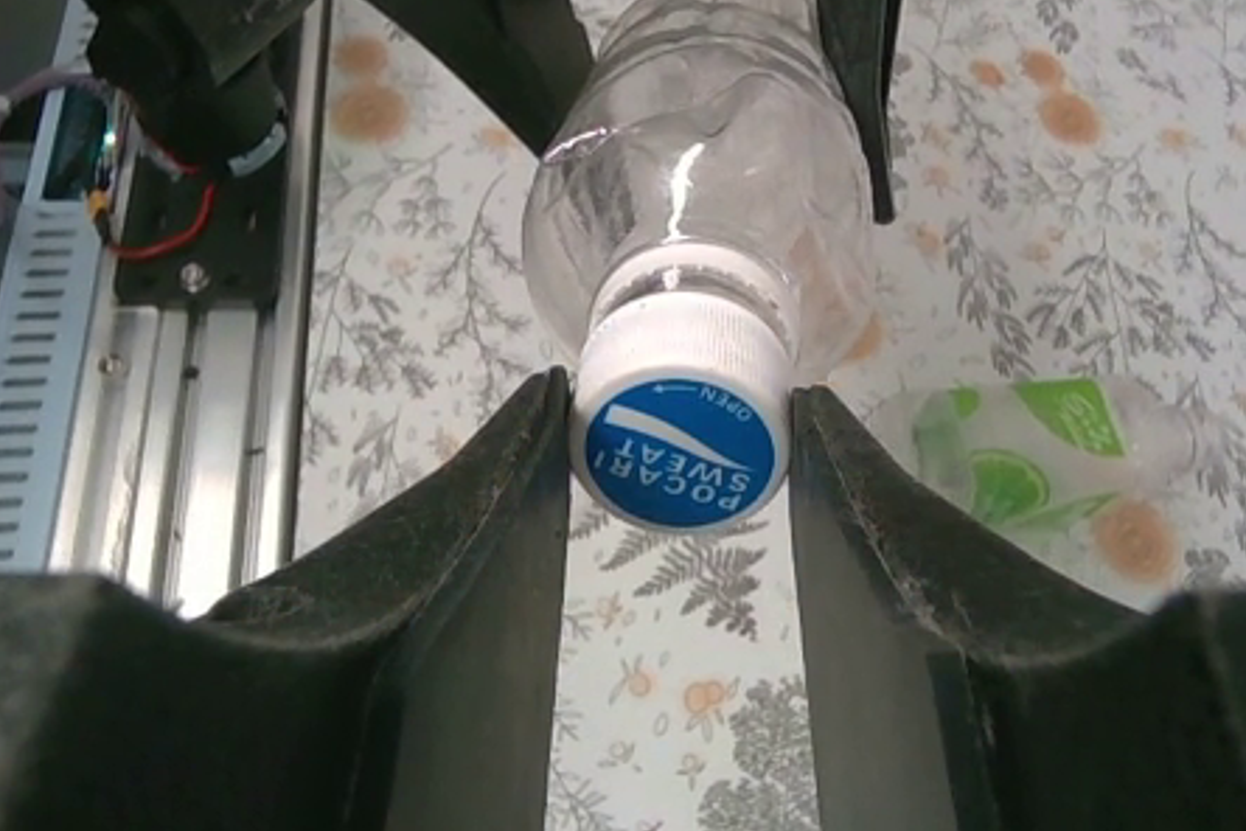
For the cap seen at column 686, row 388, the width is 2.7 centimetres.
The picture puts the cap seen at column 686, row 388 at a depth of 13.7 centimetres.
